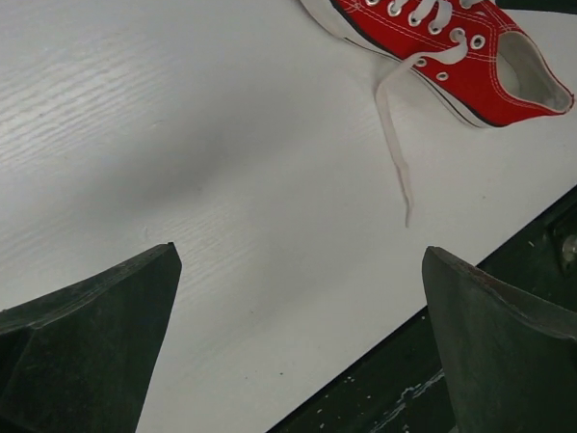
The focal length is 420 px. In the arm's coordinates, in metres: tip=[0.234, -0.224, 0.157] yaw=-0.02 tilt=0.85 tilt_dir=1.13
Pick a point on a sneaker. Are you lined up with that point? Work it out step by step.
Sneaker: pixel (415, 15)
Going straight down, the gripper lands at: (216, 204)
Error right in the picture ≈ 0.127 m
Error up in the picture ≈ 0.128 m
Picture right, in the arm's axes = (cos(yaw), sin(yaw)) = (cos(-0.02), sin(-0.02)) = (1.000, -0.020)
Picture up, in the arm's axes = (-sin(yaw), cos(yaw)) = (0.020, 1.000)
Move = error right × picture right + error up × picture up = 0.127 × (1.000, -0.020) + 0.128 × (0.020, 1.000) = (0.130, 0.125) m
New position = tip + move = (0.234, -0.224) + (0.130, 0.125) = (0.364, -0.099) m
Length of the move = √(0.130² + 0.125²) = 0.180 m
Lined up (within 0.02 m)? 0.180 ≥ 0.02, so no
